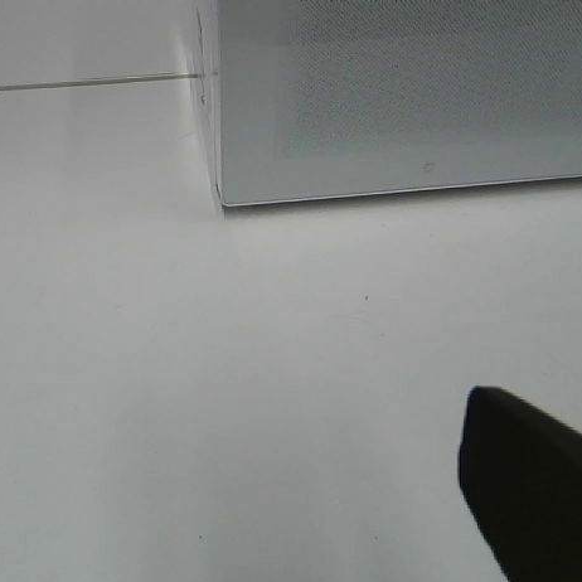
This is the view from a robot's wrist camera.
Query: From the hand camera, give the white microwave at <328, 97>'s vertical offset from the gripper centerline. [cm]
Result: 3.2 cm up
Query: Please say whether the white microwave at <328, 97> lies to the right of the robot's hand. (yes/no)
Result: yes
Query: how far forward along the tool axis is the white microwave at <328, 97> relative to the finger tips
[cm]
Result: 36.6 cm
